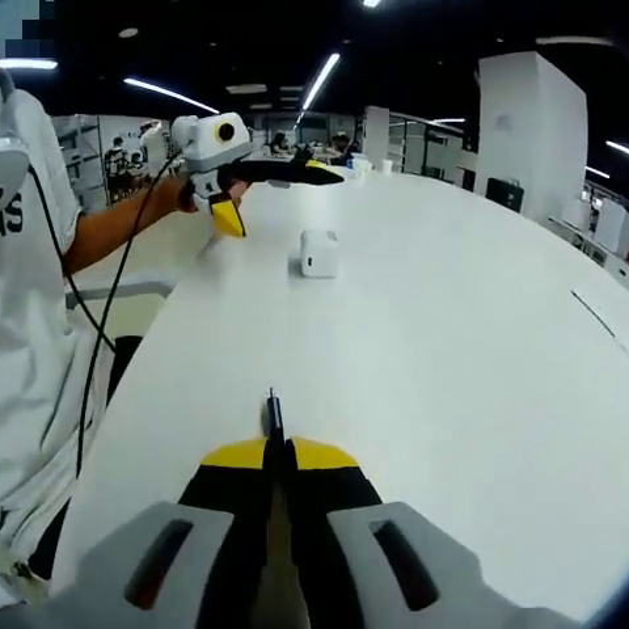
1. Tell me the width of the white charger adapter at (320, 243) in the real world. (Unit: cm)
3.6 centimeters
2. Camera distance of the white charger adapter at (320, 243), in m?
0.252 meters
